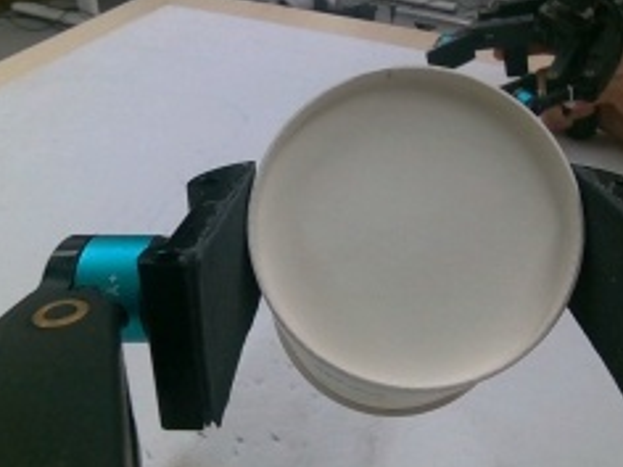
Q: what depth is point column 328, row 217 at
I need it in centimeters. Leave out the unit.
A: 8.6
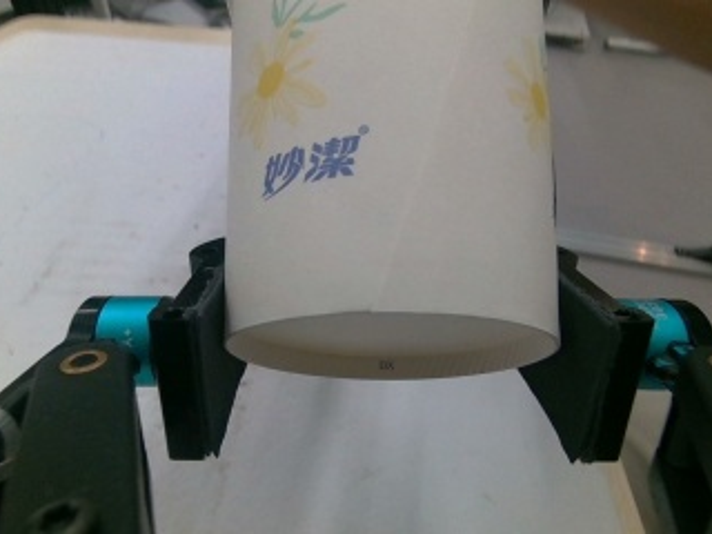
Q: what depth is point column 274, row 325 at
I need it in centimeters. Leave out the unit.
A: 6.2
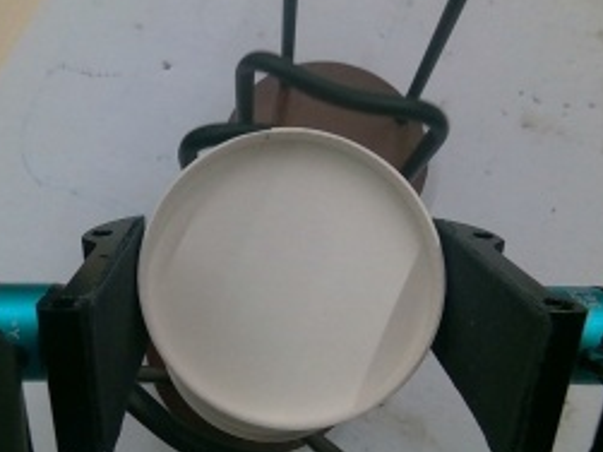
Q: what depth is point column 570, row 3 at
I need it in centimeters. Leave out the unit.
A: 33.6
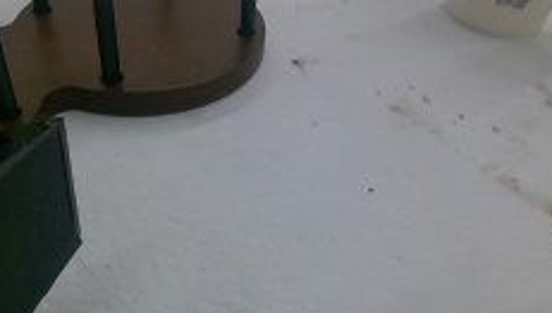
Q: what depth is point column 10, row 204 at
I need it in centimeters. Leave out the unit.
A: 7.3
